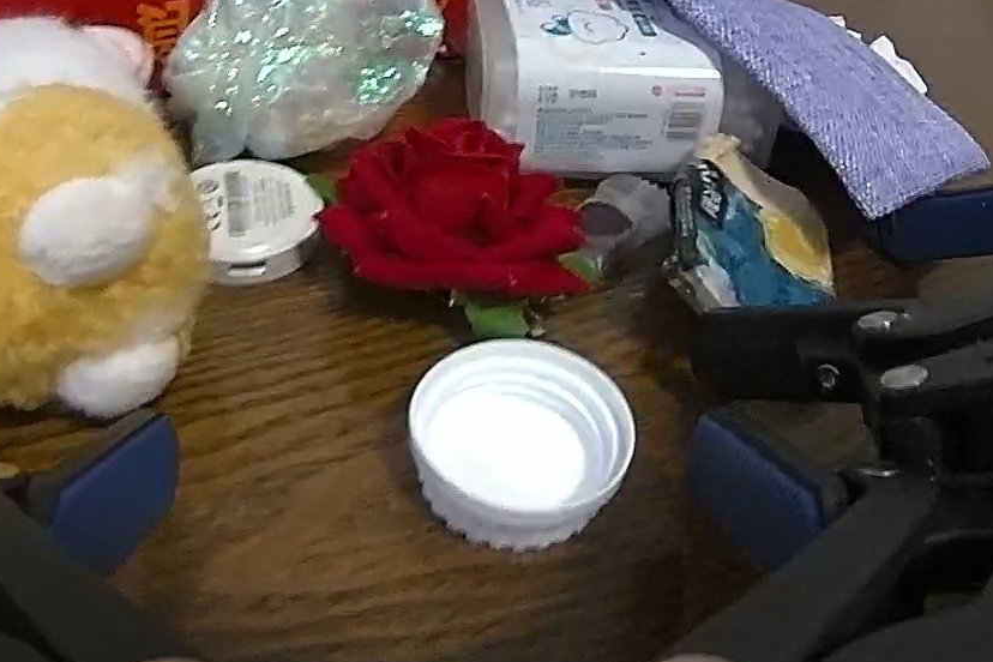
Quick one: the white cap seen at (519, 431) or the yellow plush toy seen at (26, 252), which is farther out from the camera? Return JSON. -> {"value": "white cap"}
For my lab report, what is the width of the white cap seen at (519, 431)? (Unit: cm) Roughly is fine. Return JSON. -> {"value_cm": 4}
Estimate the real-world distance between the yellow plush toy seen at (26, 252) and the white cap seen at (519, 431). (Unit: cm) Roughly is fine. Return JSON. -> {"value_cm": 9}
